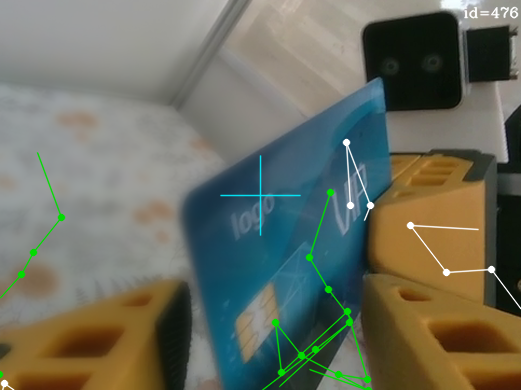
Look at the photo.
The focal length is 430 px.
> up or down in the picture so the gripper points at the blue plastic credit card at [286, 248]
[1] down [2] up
2
